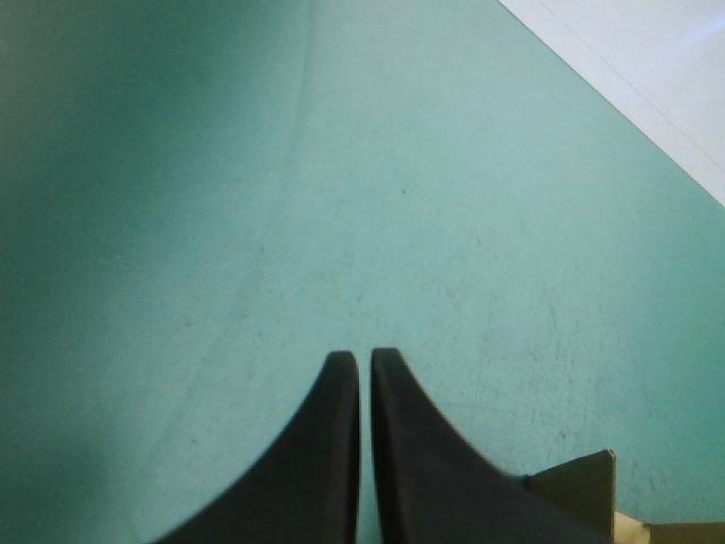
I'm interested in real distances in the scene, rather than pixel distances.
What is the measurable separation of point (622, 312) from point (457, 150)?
0.17m

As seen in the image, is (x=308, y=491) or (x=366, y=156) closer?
(x=308, y=491)

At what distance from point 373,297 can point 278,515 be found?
0.818 feet

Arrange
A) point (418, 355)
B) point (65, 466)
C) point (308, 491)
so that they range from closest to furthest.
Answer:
point (308, 491) → point (65, 466) → point (418, 355)

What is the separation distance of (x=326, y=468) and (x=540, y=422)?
0.944ft

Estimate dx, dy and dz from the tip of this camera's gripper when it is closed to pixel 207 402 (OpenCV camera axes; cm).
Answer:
(-7.0, 4.1, 13.8)

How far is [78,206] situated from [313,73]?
179mm

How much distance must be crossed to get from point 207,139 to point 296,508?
0.27 metres

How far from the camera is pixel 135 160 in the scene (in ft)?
0.92

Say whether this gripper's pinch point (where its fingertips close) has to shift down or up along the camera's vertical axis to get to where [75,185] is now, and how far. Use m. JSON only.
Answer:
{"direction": "up", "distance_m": 0.059}

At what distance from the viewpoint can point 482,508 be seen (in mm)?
64

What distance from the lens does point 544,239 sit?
1.328 feet

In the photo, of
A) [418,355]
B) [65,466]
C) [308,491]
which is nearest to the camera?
[308,491]

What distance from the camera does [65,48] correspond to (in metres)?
0.28

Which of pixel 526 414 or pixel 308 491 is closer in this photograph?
pixel 308 491

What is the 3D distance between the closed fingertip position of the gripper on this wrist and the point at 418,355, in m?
0.20

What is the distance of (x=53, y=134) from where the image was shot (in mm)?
263

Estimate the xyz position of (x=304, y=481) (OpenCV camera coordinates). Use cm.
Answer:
(-0.7, 3.0, 7.1)

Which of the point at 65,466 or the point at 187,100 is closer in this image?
the point at 65,466

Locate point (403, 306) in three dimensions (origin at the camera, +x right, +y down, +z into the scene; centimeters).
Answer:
(2.6, 3.6, 31.9)

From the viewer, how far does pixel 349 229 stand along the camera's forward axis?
33.8cm

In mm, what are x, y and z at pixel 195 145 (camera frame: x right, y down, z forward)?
(-87, -53, 302)

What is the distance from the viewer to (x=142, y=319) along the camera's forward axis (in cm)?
25.5

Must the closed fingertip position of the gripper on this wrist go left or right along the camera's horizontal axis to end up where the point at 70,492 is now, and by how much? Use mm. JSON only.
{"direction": "left", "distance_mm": 112}

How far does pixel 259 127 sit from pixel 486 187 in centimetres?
16.4

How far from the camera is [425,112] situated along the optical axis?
40.3 cm

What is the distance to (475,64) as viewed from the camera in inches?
17.97
